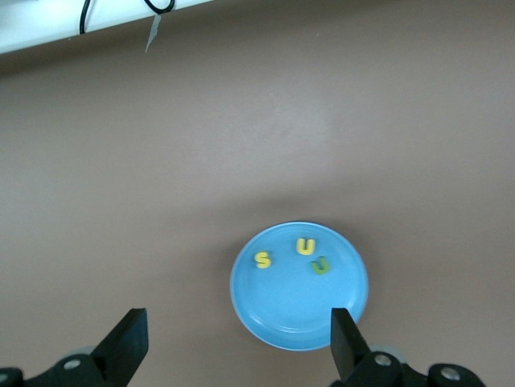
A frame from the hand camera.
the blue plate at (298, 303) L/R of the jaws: Right
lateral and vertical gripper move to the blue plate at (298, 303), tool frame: 2.7 inches right, 5.0 inches down
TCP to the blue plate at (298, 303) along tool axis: 11.8 inches
